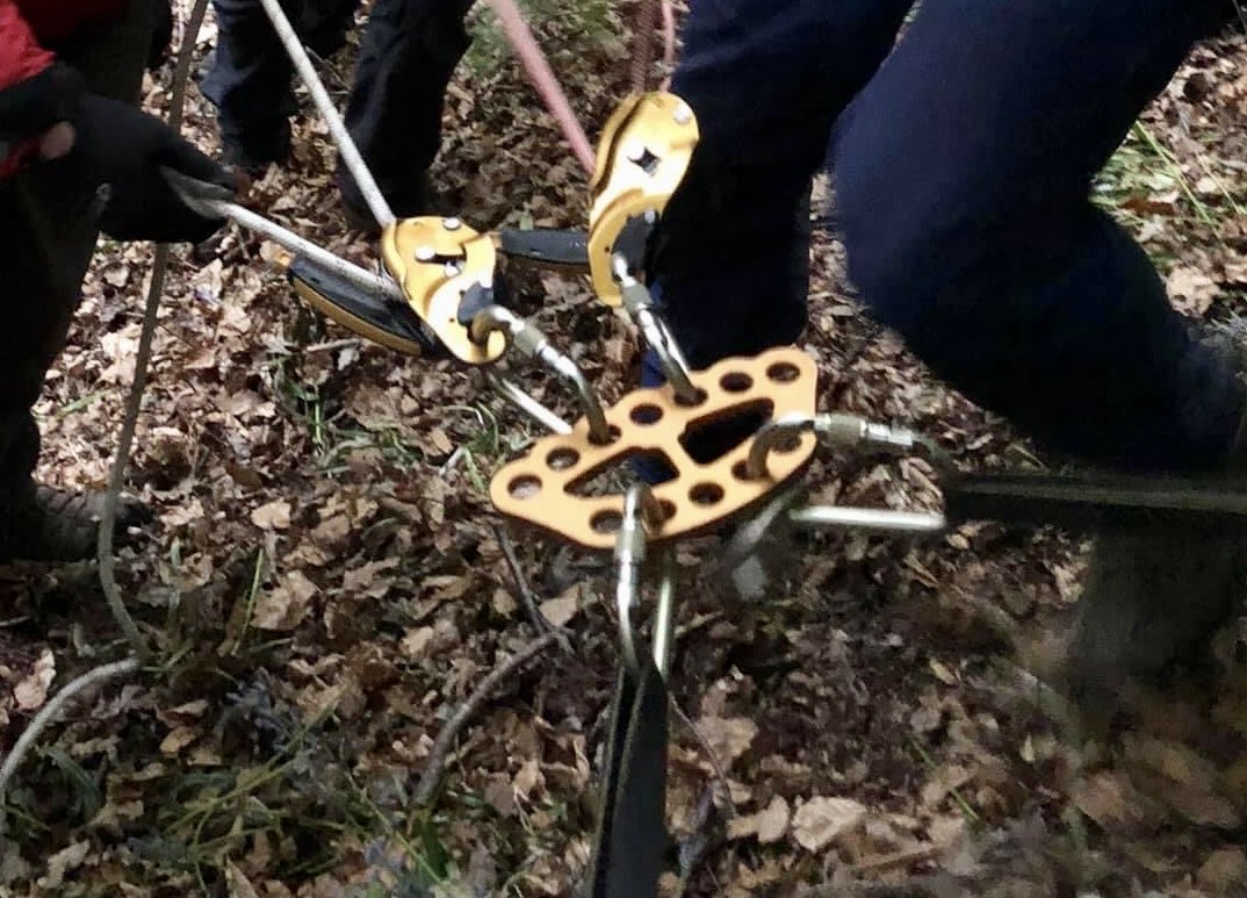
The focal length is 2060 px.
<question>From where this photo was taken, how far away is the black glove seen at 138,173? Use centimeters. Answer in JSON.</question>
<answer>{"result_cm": 142.6}</answer>
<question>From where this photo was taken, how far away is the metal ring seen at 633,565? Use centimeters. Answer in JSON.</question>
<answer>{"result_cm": 111.6}</answer>
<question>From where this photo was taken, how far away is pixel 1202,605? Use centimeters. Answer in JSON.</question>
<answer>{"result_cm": 144.5}</answer>
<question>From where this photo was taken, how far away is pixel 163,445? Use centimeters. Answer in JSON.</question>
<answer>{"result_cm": 193.7}</answer>
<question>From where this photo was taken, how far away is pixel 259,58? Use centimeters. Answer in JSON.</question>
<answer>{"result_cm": 211.7}</answer>
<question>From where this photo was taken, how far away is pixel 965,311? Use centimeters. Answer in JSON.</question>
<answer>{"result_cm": 122.0}</answer>
